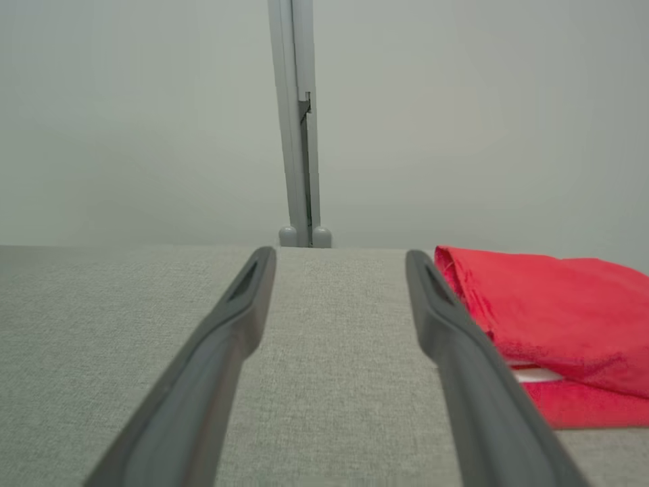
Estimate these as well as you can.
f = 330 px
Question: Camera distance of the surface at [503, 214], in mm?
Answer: ~608 millimeters

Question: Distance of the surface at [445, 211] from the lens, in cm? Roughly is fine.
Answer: ~62 centimeters

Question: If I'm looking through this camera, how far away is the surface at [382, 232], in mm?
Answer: ~663 millimeters

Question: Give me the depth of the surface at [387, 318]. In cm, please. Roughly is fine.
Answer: ~27 centimeters

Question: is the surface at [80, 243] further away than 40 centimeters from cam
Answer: Yep

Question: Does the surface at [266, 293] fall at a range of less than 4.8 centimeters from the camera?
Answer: Nope

